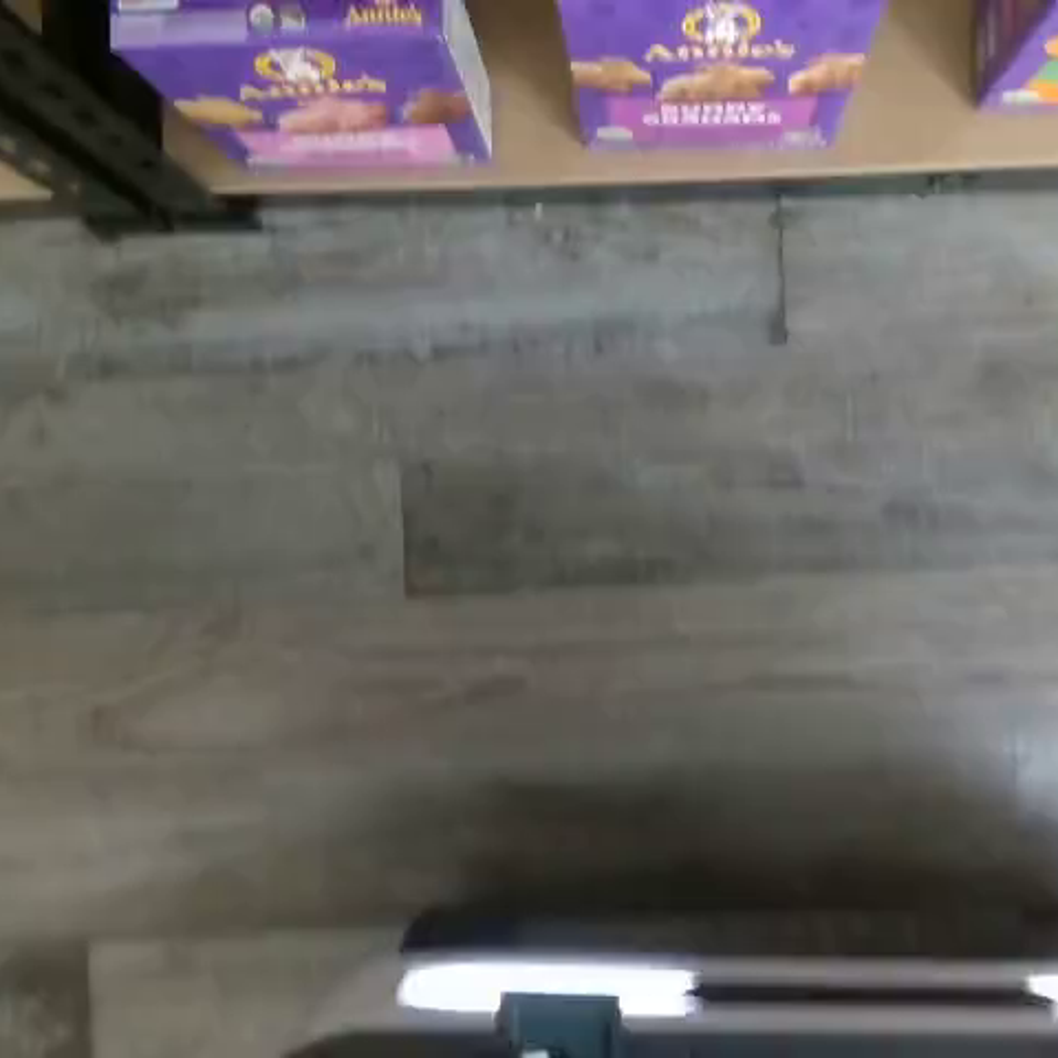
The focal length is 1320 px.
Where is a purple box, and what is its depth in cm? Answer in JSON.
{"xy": [671, 76], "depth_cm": 63.0}
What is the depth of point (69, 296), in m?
0.82
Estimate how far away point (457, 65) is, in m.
0.59
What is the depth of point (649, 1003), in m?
0.49
